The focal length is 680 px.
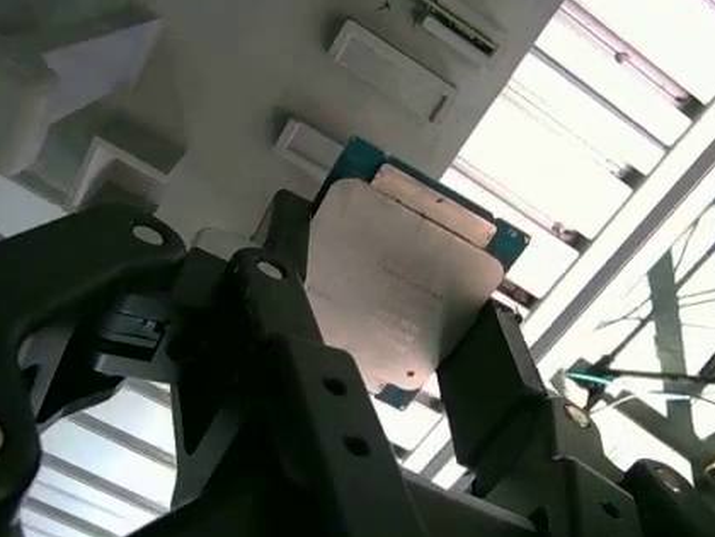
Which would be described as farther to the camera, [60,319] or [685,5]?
[685,5]

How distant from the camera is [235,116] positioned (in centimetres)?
30.9

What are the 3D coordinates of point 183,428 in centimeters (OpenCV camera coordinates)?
(-2.8, 2.6, 10.6)

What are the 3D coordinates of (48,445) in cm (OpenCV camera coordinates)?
(-18.4, 10.5, 39.0)

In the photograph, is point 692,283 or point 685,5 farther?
point 692,283

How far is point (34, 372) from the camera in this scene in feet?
0.288

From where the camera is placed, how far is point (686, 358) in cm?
133.5

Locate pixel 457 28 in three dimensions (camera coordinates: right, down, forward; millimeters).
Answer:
(40, -96, 277)

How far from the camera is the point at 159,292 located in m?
0.106

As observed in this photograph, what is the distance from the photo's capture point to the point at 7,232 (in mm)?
337

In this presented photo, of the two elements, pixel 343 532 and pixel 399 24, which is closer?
pixel 343 532

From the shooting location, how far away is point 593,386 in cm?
131.9

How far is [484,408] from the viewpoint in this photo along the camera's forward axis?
0.137 metres

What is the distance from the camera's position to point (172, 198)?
0.324 m

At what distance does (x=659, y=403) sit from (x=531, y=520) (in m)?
1.405

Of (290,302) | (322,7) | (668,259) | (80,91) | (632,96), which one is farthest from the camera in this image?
(668,259)

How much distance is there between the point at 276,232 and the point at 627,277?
0.878ft

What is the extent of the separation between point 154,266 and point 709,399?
1478 millimetres

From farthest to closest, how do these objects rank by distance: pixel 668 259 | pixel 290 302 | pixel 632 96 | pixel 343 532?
pixel 668 259
pixel 632 96
pixel 290 302
pixel 343 532

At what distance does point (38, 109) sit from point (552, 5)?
214mm

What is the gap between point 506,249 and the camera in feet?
0.484

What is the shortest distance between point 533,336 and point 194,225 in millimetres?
187

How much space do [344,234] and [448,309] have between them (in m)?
0.030
